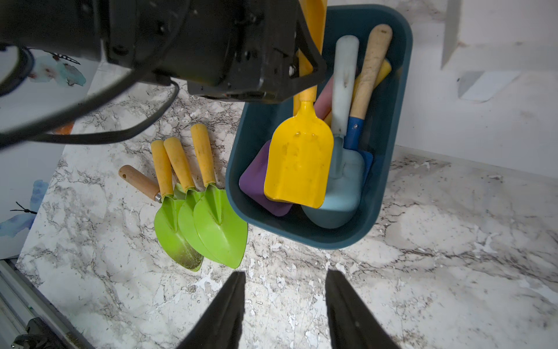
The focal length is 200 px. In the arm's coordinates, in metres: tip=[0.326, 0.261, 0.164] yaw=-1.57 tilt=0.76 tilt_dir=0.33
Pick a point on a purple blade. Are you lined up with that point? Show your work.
Purple blade: pixel (256, 184)
Spot straight below the gripper: (319, 250)
Error right in the picture ≈ -0.069 m
Error up in the picture ≈ 0.073 m
Picture right, in the arm's axes = (cos(yaw), sin(yaw)) = (cos(-1.57), sin(-1.57)) = (0.001, -1.000)
Picture up, in the arm's axes = (-sin(yaw), cos(yaw)) = (1.000, 0.001)
Move = error right * picture right + error up * picture up = -0.069 * (0.001, -1.000) + 0.073 * (1.000, 0.001) = (0.073, 0.069) m
New position = tip + move = (0.326, 0.261) + (0.073, 0.069) = (0.399, 0.330) m
Distance to move = sqrt(0.073^2 + 0.069^2) = 0.100 m
Lined up (within 0.02 m)? 0.100 >= 0.02, so no
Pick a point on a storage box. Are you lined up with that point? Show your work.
Storage box: pixel (389, 121)
Spot straight below the gripper: (319, 250)
Error right in the picture ≈ 0.080 m
Error up in the picture ≈ 0.119 m
Picture right, in the arm's axes = (cos(yaw), sin(yaw)) = (cos(-1.57), sin(-1.57)) = (0.001, -1.000)
Picture up, in the arm's axes = (-sin(yaw), cos(yaw)) = (1.000, 0.001)
Move = error right * picture right + error up * picture up = 0.080 * (0.001, -1.000) + 0.119 * (1.000, 0.001) = (0.119, -0.080) m
New position = tip + move = (0.326, 0.261) + (0.119, -0.080) = (0.445, 0.181) m
Distance to move = sqrt(0.119^2 + (-0.080)^2) = 0.143 m
Lined up (within 0.02 m)? 0.143 >= 0.02, so no
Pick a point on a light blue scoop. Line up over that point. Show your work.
Light blue scoop: pixel (341, 187)
Spot straight below the gripper: (319, 250)
Error right in the picture ≈ 0.030 m
Error up in the picture ≈ 0.065 m
Picture right, in the arm's axes = (cos(yaw), sin(yaw)) = (cos(-1.57), sin(-1.57)) = (0.001, -1.000)
Picture up, in the arm's axes = (-sin(yaw), cos(yaw)) = (1.000, 0.001)
Move = error right * picture right + error up * picture up = 0.030 * (0.001, -1.000) + 0.065 * (1.000, 0.001) = (0.065, -0.030) m
New position = tip + move = (0.326, 0.261) + (0.065, -0.030) = (0.391, 0.231) m
Distance to move = sqrt(0.065^2 + (-0.030)^2) = 0.072 m
Lined up already (within 0.02 m)? 0.072 >= 0.02, so no
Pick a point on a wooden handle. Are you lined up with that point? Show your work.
Wooden handle: pixel (370, 69)
Spot straight below the gripper: (319, 250)
Error right in the picture ≈ 0.068 m
Error up in the picture ≈ 0.176 m
Picture right, in the arm's axes = (cos(yaw), sin(yaw)) = (cos(-1.57), sin(-1.57)) = (0.001, -1.000)
Picture up, in the arm's axes = (-sin(yaw), cos(yaw)) = (1.000, 0.001)
Move = error right * picture right + error up * picture up = 0.068 * (0.001, -1.000) + 0.176 * (1.000, 0.001) = (0.176, -0.068) m
New position = tip + move = (0.326, 0.261) + (0.176, -0.068) = (0.502, 0.193) m
Distance to move = sqrt(0.176^2 + (-0.068)^2) = 0.189 m
Lined up (within 0.02 m)? 0.189 >= 0.02, so no
